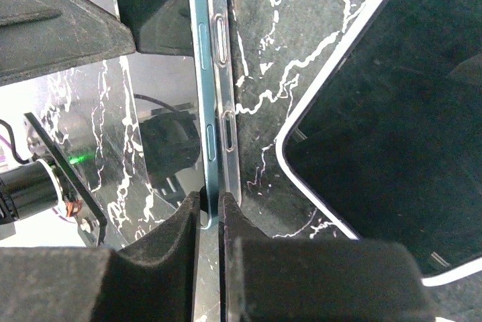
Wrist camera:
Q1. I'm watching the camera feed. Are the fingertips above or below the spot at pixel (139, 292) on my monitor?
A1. above

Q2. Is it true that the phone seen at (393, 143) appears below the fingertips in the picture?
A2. no

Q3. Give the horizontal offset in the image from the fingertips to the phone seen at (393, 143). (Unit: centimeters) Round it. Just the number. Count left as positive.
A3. -6

